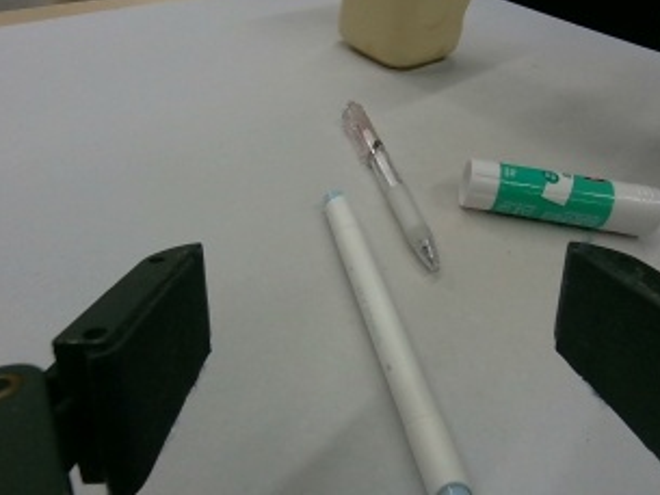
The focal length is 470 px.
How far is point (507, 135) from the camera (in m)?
0.313
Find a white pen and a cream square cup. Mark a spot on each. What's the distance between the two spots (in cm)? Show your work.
White pen: at (386, 336), depth: about 17.2 cm
Cream square cup: at (403, 16), depth: about 34.1 cm
Difference in the image plane: about 19.9 cm
Depth difference = 34.1 - 17.2 = 16.9 cm
Distance = sqrt(difference in the image plane^2 + depth difference^2) = sqrt(19.9^2 + 16.9^2) = 26.1 cm
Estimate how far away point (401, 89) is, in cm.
34.6
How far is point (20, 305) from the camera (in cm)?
17.0
